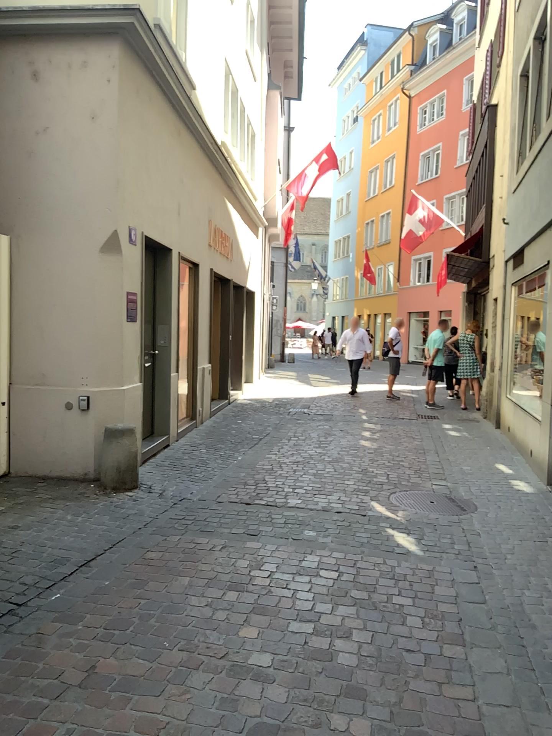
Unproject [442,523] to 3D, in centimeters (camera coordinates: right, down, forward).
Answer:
(125, 119, 465)

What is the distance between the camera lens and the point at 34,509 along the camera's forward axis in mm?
4648

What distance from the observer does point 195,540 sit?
4.07 m

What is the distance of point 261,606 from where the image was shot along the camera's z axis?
3127mm

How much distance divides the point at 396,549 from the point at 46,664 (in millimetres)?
2320

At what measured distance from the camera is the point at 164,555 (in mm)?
3783

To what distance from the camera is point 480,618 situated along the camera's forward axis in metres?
3.13

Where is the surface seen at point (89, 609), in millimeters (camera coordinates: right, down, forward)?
(-928, 1202, 3039)

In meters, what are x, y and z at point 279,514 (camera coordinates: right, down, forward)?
(0.01, 1.14, 4.72)

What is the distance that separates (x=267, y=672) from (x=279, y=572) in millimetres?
1068

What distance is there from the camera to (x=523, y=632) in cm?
300

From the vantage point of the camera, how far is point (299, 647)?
275cm

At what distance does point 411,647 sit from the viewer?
2.81 metres

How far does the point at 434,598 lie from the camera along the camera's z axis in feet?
11.0
